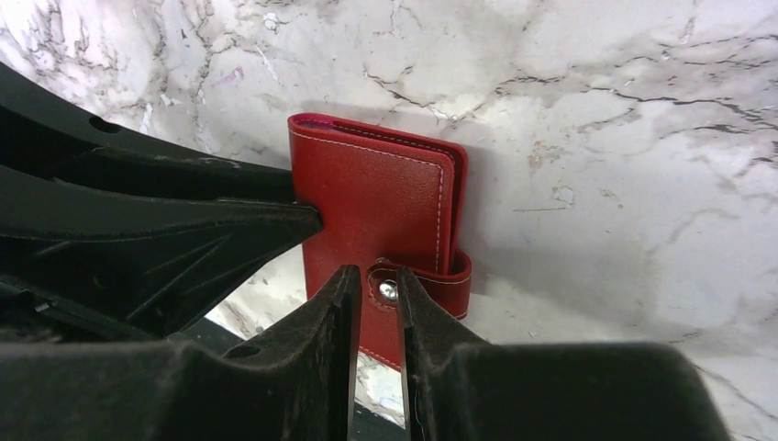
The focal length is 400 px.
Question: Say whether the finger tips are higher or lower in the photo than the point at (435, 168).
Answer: Lower.

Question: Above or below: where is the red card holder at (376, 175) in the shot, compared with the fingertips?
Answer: Above.

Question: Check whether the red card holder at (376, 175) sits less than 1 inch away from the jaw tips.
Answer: No.

